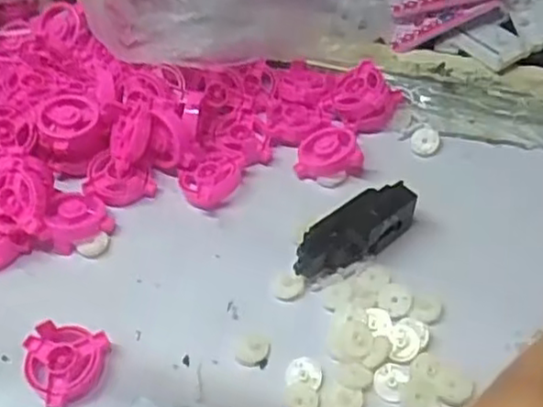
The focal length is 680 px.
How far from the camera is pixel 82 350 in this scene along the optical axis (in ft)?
1.47

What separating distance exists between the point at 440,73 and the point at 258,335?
0.943 feet

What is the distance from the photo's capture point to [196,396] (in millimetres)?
433

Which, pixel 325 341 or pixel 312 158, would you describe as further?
pixel 312 158

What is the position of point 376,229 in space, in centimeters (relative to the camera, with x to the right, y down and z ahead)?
(7.2, 1.8, 46.9)

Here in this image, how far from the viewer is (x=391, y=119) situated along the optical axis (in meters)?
0.56

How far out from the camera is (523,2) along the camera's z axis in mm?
623

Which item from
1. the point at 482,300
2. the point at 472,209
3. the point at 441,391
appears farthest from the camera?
the point at 472,209

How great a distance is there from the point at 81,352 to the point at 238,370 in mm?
103

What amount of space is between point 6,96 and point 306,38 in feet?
0.86

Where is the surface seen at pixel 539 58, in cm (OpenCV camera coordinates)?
(23.2, -12.6, 58.6)

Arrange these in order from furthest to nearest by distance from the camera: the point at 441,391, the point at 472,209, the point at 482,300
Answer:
the point at 472,209, the point at 482,300, the point at 441,391

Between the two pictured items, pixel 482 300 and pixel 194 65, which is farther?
pixel 194 65

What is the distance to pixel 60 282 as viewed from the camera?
1.635ft

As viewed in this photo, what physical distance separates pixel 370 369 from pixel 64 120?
304 mm

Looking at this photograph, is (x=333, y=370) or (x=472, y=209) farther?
(x=472, y=209)

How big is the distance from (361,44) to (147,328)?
0.30 m

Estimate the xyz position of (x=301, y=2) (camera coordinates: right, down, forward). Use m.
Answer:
(0.026, -0.174, 0.588)

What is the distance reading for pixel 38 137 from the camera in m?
0.54

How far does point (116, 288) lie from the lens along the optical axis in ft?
1.62

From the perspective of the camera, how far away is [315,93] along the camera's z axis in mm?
578

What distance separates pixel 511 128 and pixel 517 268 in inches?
5.18

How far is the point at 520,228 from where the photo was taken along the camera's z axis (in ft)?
1.66
